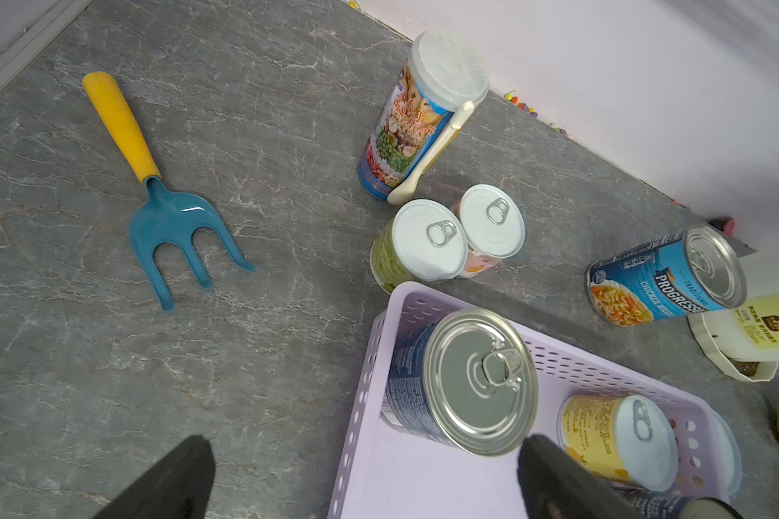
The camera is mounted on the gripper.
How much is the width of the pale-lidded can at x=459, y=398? 9.6 cm
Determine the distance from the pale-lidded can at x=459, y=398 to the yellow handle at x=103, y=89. 36.8 cm
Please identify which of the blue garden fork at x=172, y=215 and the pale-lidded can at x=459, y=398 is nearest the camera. the pale-lidded can
